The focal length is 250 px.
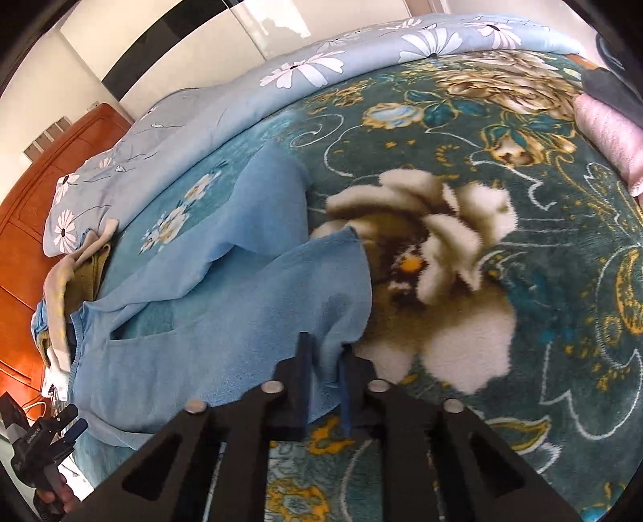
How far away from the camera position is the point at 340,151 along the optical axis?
0.747 feet

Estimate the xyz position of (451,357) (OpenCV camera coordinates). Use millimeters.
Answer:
(62, 39, 101)

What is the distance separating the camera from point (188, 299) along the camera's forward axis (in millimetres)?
218

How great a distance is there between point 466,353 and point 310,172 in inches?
8.15

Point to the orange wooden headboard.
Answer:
(36,224)

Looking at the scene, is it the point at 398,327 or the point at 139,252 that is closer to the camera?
the point at 398,327

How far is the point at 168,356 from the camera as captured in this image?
18.3cm

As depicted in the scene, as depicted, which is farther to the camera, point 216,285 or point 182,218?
point 182,218

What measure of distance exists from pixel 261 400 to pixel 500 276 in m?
0.128

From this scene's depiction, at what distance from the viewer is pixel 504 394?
0.258 feet

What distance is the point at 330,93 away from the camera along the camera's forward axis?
34.4 centimetres

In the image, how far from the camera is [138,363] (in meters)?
0.191

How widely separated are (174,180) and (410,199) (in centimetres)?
54.9

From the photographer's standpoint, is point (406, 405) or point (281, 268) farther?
point (281, 268)

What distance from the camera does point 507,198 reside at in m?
0.123

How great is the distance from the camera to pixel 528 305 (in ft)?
0.300

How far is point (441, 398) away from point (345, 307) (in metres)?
0.068

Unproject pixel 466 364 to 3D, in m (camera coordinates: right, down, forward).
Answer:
(0.068, 0.041, 0.095)
